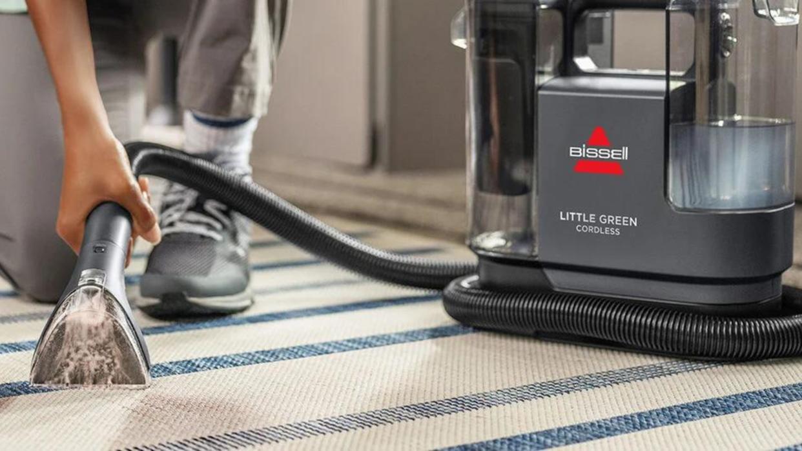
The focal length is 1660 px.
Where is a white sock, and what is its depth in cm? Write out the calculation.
Pixel: (221, 139)
Edge pixels: (184, 125), (250, 151)
Span in the image = sqrt((250 - 184)^2 + (151 - 125)^2) = 71 px
Real span ≈ 7.6 cm
Distance = focal length * real span / span in the image = 1660 * 7.6 / 71 = 177.7 cm
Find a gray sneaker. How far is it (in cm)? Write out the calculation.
Pixel: (197, 259)
Edge pixels: (191, 317), (202, 196)
Span in the image = sqrt((202 - 191)^2 + (317 - 196)^2) = 121 px
Real span ≈ 12.2 cm
Distance = focal length * real span / span in the image = 1660 * 12.2 / 121 = 167.4 cm
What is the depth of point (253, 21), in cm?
165.5
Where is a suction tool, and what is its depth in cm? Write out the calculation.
Pixel: (95, 317)
Edge pixels: (83, 385), (112, 204)
Span in the image = sqrt((112 - 83)^2 + (385 - 204)^2) = 183 px
Real span ≈ 15.0 cm
Distance = focal length * real span / span in the image = 1660 * 15.0 / 183 = 136.1 cm
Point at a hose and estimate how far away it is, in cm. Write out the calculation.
Pixel: (291, 219)
Edge pixels: (125, 148), (445, 284)
Span in the image = sqrt((445 - 125)^2 + (284 - 148)^2) = 348 px
Real span ≈ 36.2 cm
Distance = focal length * real span / span in the image = 1660 * 36.2 / 348 = 172.7 cm
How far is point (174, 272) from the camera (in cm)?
164.2
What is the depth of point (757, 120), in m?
1.48
